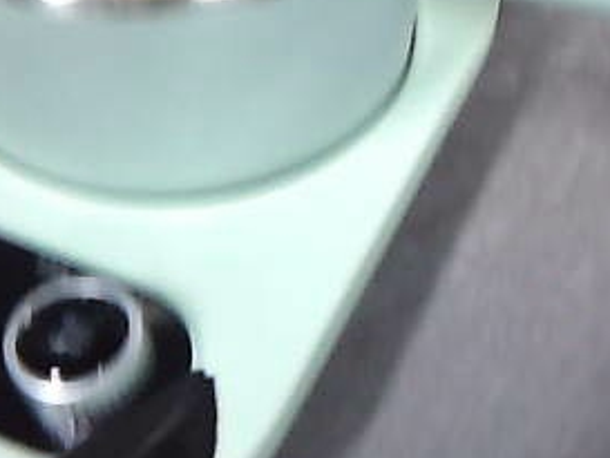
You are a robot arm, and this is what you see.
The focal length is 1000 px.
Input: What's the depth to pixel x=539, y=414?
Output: ~327 mm
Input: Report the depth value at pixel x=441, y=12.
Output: ~348 mm
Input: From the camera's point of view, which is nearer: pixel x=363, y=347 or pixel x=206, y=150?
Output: pixel x=206, y=150
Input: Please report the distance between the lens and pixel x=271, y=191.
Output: ~309 mm
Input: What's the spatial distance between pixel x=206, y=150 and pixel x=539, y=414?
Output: ~138 mm
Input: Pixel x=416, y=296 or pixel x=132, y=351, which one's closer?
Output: pixel x=132, y=351
